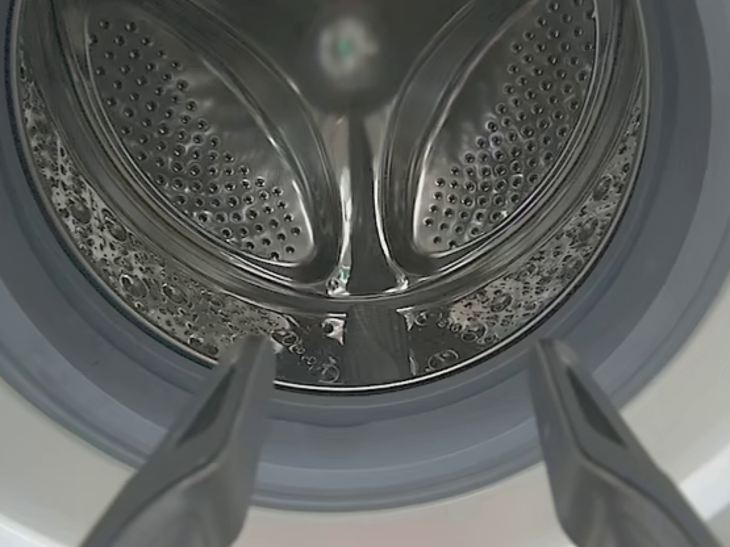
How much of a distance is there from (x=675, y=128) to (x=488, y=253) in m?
0.38

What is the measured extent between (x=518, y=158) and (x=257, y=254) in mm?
263

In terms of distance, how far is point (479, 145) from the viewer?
600 mm

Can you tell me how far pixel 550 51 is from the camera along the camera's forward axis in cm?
55.5

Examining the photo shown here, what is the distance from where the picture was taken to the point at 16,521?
0.977 feet

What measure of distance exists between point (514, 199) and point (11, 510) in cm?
47.6

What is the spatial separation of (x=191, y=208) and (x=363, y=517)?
38.4 centimetres

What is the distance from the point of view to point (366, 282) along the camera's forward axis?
0.64 meters

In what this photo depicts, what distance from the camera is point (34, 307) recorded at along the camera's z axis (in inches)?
10.55

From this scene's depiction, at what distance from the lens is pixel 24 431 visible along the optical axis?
28.4 cm

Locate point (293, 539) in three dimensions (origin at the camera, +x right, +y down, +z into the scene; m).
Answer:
(-0.034, 0.130, 0.314)

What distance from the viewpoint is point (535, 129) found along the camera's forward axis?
59.1 centimetres

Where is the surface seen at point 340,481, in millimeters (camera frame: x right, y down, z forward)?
(-12, 98, 303)

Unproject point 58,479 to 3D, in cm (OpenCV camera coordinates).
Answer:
(-13.6, 9.3, 29.5)

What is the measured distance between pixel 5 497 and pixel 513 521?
234mm

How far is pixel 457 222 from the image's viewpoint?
24.93 inches

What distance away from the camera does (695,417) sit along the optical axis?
0.28 meters
